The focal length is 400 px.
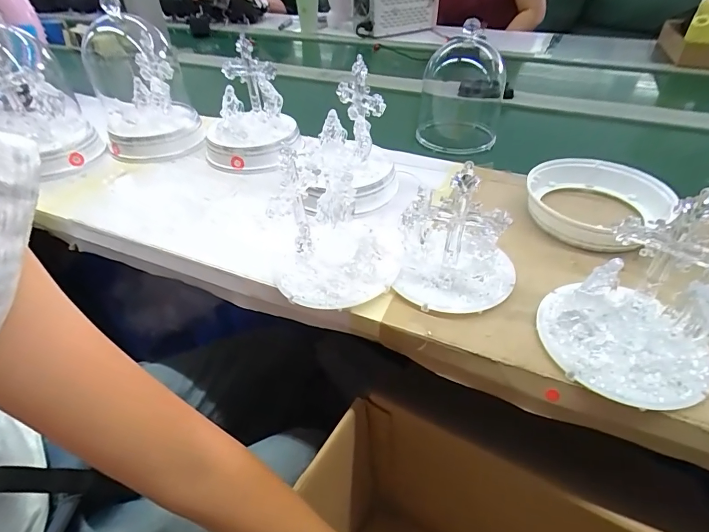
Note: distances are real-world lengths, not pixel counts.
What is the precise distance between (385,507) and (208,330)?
1.633ft

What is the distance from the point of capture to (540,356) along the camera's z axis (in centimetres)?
33.7

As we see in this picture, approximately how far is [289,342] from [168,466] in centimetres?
61.7

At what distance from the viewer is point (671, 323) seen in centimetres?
32.5

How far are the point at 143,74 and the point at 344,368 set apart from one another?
66.3cm

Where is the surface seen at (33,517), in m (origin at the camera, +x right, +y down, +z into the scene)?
(-0.318, 0.250, 0.398)

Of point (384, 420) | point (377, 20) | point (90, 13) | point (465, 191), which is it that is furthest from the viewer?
point (90, 13)

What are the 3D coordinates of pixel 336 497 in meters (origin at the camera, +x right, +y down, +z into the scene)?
(-0.020, 0.265, 0.461)

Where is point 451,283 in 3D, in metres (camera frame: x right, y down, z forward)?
(0.093, 0.016, 0.387)

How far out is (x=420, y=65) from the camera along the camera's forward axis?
1.112 m

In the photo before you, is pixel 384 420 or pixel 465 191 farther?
pixel 384 420

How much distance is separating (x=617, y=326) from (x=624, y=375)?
0.145 ft

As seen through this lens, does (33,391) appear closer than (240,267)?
Yes

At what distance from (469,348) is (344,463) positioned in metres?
0.221

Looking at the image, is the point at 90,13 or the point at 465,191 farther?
the point at 90,13

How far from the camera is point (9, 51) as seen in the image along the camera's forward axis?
1.858 feet

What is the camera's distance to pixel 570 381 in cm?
31.9

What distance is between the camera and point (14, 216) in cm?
20.4

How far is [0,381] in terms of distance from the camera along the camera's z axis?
221mm

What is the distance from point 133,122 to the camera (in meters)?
0.656

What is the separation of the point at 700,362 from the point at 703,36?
95.1 centimetres

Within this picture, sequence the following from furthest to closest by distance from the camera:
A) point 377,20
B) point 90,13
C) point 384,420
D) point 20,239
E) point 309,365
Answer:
point 90,13 → point 377,20 → point 309,365 → point 384,420 → point 20,239

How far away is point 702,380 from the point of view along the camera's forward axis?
1.001ft
